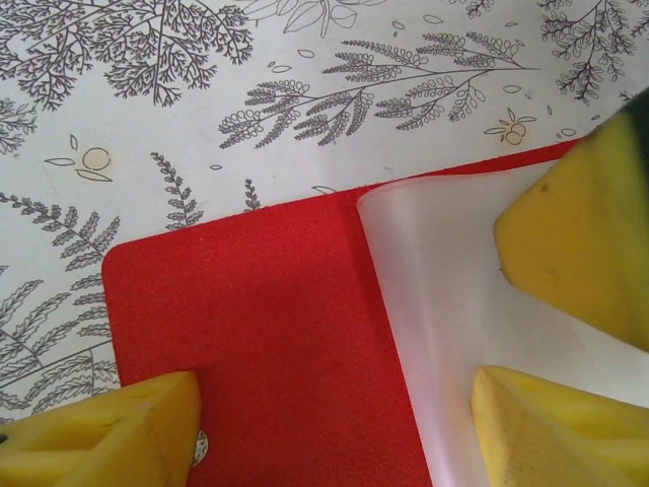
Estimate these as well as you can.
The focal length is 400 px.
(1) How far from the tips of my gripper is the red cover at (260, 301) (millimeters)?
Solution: about 30 millimetres
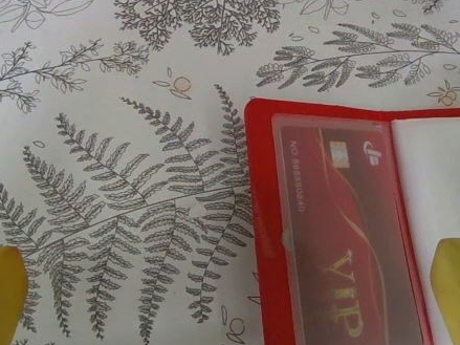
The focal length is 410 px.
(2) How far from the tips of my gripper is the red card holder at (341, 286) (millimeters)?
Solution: about 75 millimetres
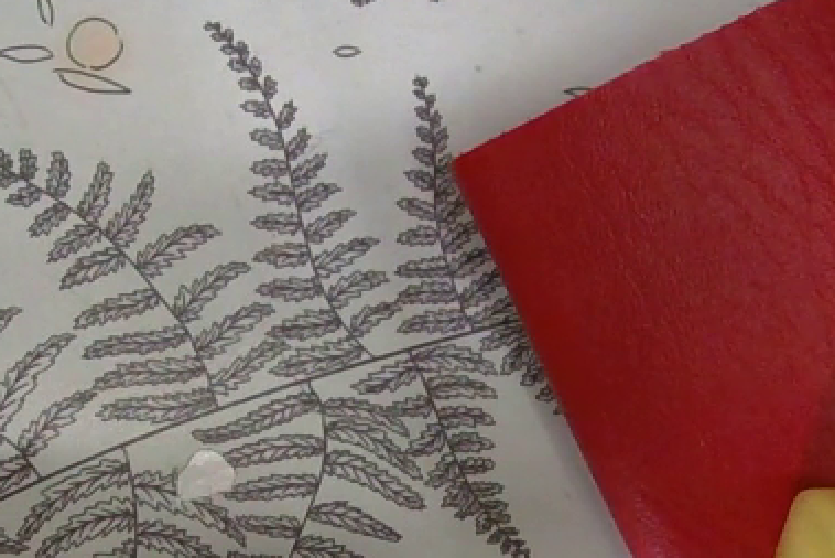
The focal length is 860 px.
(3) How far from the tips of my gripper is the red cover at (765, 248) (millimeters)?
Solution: about 56 millimetres
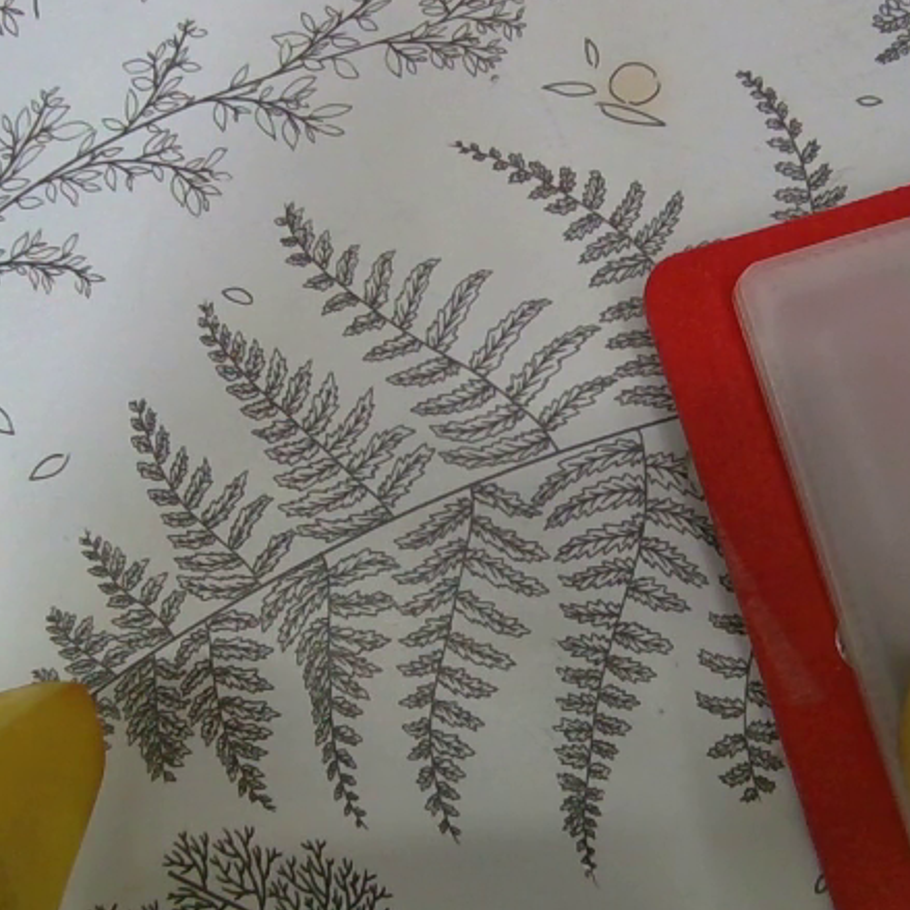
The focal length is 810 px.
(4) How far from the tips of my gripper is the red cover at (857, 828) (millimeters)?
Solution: about 45 millimetres
